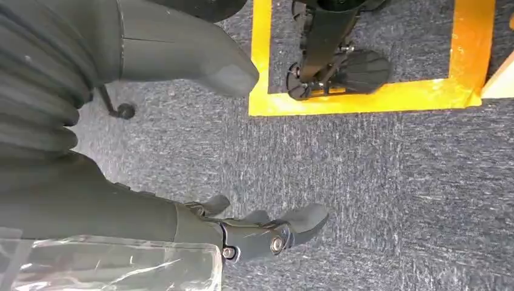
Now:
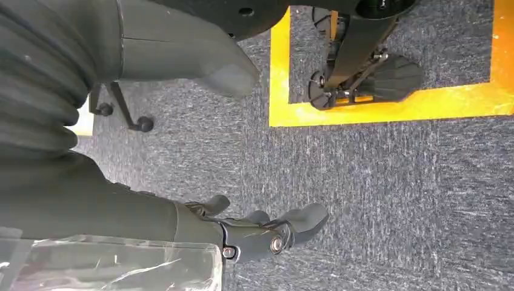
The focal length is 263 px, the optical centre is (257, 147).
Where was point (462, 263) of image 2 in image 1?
[418, 242]
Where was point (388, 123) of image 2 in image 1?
[359, 114]
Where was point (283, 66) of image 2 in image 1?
[264, 57]
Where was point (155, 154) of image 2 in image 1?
[136, 142]
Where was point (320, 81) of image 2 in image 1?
[297, 72]
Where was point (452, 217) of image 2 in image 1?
[412, 202]
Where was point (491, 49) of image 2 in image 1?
[451, 48]
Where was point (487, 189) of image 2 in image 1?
[442, 175]
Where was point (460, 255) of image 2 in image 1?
[417, 235]
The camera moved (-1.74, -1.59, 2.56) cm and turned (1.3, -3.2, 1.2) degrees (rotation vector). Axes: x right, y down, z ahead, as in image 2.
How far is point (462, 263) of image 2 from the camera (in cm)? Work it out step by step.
Match in image 1: (418, 242)
Lens distortion: small
Without the rotation = (418, 242) rotated by (-1.3, 3.2, -1.2) degrees = (443, 249)
Disparity in x = 443 - 462 = -19 px
Pixels from centre = 443 - 257 = 186 px
Depth = (focal length * move right - pixels from centre * move ahead) / disparity = (263 * (-1.74) - 186 * 2.56) / (-19) = (-457.62 - 476.16) / (-19) = -933.78 / (-19) = 49.1 cm
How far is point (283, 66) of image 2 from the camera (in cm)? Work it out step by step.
Match in image 1: (264, 57)
Lens distortion: small
Without the rotation = (264, 57) rotated by (-1.3, 3.2, -1.2) degrees = (277, 63)
Disparity in x = 277 - 283 = -6 px, too small to triangulate
Depth ~ 72.1 cm
